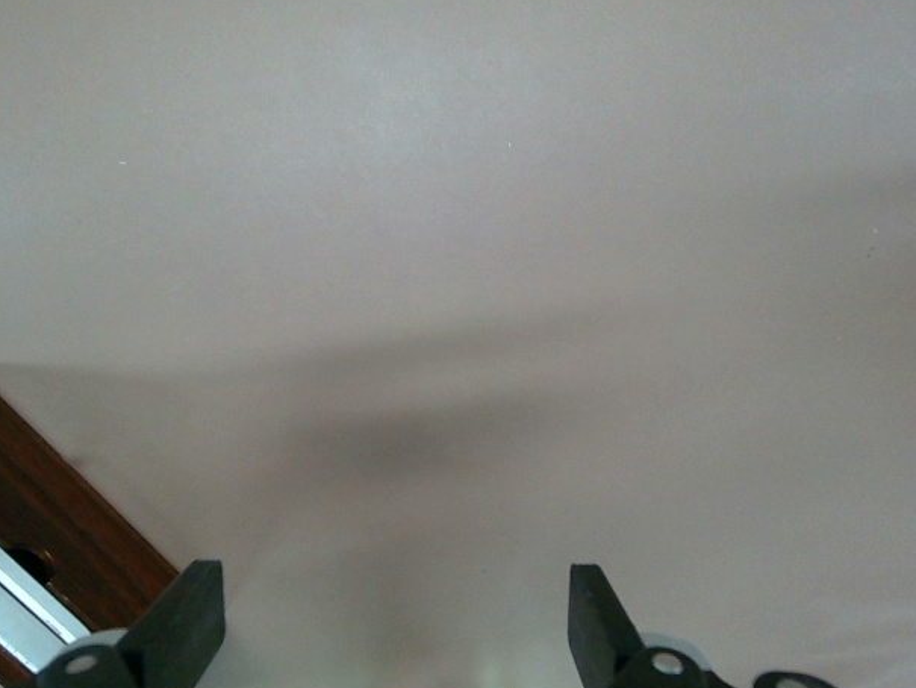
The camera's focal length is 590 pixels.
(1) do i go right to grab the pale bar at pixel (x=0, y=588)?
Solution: no
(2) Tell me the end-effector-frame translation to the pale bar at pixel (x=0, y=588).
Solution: 30.2 centimeters to the left; 15.8 centimeters down; 23.9 centimeters forward
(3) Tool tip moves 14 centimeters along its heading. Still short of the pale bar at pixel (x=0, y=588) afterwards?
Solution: yes
